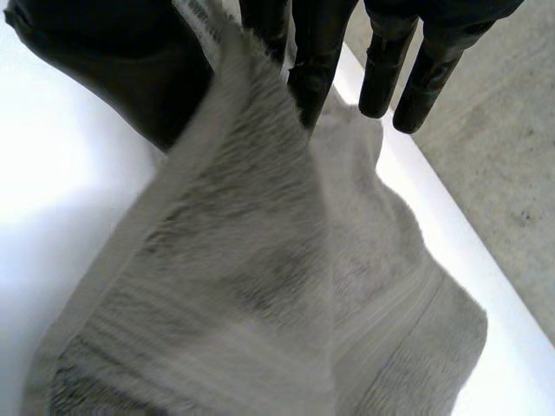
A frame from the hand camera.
1. i need the depth for the point at (543, 309)
Use cm. No need to be exact.
Looks like 52cm.
2. If you measured straight from the point at (416, 191) to the point at (544, 137) with a ruler, what would you get, in cm? No need to be exact.
Close to 22cm.
3. the depth at the point at (350, 55), in cm? No need to be exact.
Around 74cm.
4. What's the 3D distance the point at (543, 309) to the point at (429, 198), in cm? No need to be exact.
The distance is about 24cm.
5. What's the distance to the point at (416, 191) from the camera position, in cm? No need to be exact.
Depth: 52cm.
6. Could you tell me how far apart the point at (485, 96) and the point at (425, 186) really are, in cm? No need to be exact.
That's roughly 20cm.
